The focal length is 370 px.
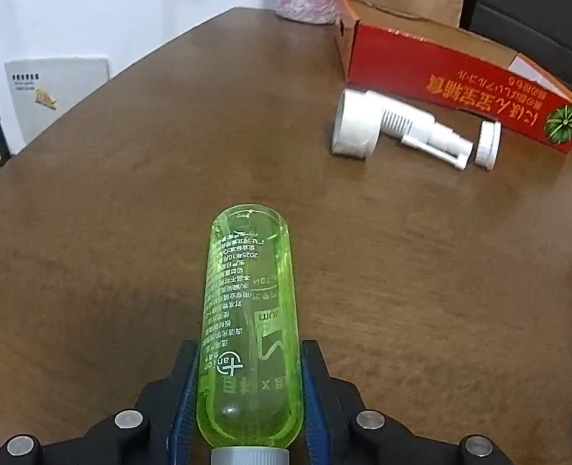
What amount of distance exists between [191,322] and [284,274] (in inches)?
2.10

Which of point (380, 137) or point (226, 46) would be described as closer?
point (380, 137)

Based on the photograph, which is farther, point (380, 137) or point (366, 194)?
point (380, 137)

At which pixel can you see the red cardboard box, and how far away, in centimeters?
[454, 82], 33.9 centimeters

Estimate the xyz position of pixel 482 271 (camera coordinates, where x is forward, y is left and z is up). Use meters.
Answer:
(0.192, -0.115, -0.021)

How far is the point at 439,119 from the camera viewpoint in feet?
1.099

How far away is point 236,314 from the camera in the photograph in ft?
0.338

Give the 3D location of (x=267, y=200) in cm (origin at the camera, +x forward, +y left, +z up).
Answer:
(20.7, 1.0, 1.8)

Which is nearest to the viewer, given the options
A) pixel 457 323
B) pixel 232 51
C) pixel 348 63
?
pixel 457 323

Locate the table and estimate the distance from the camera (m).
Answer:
(108, 163), 0.216 m

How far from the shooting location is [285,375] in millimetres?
95

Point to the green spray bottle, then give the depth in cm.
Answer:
[249,330], 10.0 cm

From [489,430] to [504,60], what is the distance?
600mm

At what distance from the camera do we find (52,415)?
0.106 m

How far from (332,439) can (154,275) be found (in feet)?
0.388

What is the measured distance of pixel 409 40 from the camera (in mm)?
314

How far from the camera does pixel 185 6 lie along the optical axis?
2.176 feet

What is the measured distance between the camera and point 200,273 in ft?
0.541

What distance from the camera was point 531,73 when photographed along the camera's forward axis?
0.446 m

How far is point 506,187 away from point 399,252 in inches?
5.97
